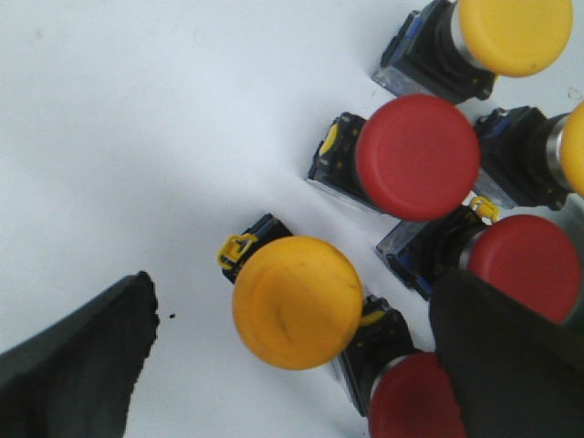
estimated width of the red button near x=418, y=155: 3.8 cm
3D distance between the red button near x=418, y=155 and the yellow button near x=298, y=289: 5.4 cm
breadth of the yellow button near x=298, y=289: 3.9 cm
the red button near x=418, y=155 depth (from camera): 13.4 cm
